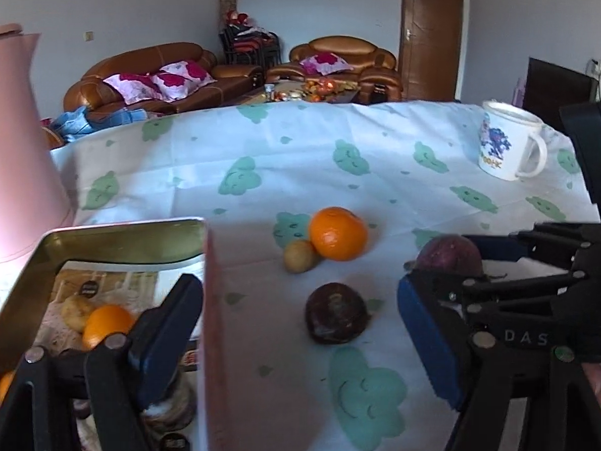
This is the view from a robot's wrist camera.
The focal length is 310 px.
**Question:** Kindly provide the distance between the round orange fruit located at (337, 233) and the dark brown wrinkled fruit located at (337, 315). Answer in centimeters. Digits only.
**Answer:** 6.9

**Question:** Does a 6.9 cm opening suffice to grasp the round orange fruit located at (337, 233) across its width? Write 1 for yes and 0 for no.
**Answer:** 1

